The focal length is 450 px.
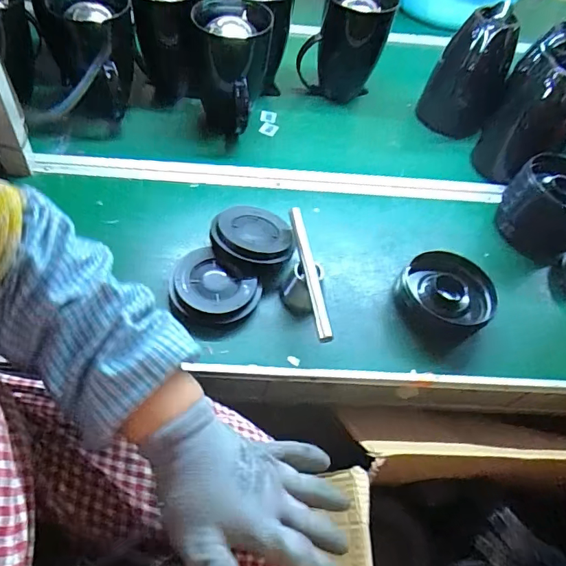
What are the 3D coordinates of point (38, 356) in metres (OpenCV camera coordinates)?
(-0.166, 0.049, 0.287)

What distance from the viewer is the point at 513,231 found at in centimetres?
79.3

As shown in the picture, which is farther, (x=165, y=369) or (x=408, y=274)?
(x=408, y=274)

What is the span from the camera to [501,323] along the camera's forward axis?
0.732 m

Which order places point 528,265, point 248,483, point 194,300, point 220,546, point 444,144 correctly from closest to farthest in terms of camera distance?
point 220,546 → point 248,483 → point 194,300 → point 528,265 → point 444,144

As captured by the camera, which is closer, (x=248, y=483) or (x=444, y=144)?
(x=248, y=483)

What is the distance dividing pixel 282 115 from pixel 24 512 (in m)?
0.818

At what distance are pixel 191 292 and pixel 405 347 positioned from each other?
0.965 ft

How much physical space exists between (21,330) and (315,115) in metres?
0.799

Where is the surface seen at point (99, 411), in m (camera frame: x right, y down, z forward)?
(-0.117, 0.081, 0.275)

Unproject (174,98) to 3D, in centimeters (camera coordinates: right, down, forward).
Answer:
(-22.9, -38.6, 90.4)

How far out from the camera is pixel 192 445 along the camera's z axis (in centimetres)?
29.5

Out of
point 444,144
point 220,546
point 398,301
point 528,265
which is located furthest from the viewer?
point 444,144

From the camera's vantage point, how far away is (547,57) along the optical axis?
744mm

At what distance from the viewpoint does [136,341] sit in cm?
29.6

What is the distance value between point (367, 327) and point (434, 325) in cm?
8.7

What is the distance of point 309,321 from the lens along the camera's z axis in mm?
607

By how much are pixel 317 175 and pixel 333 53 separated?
333 mm

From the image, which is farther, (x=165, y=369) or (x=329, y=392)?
(x=329, y=392)

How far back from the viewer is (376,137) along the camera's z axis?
3.055 feet

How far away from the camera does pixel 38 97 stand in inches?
32.63

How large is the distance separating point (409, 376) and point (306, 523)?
0.291m

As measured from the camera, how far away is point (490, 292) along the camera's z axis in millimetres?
611
